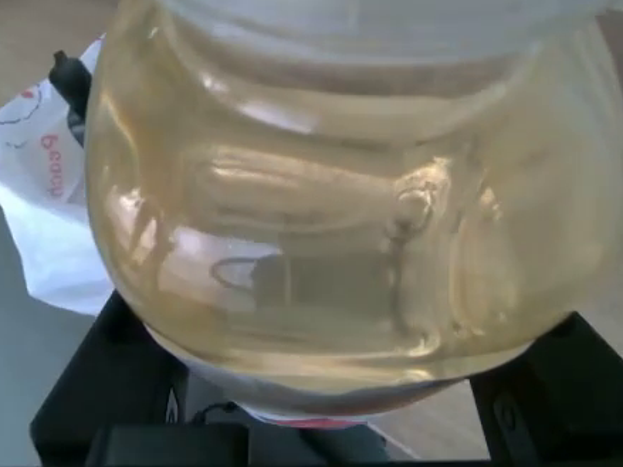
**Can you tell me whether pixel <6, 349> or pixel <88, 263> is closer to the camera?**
pixel <88, 263>

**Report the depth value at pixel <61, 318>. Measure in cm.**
122.3

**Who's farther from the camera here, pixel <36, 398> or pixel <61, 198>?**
pixel <36, 398>

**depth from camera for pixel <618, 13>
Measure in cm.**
50.1

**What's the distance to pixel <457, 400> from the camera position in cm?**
34.6

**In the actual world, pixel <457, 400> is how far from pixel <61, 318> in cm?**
119.1

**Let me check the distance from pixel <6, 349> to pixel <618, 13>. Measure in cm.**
145.0

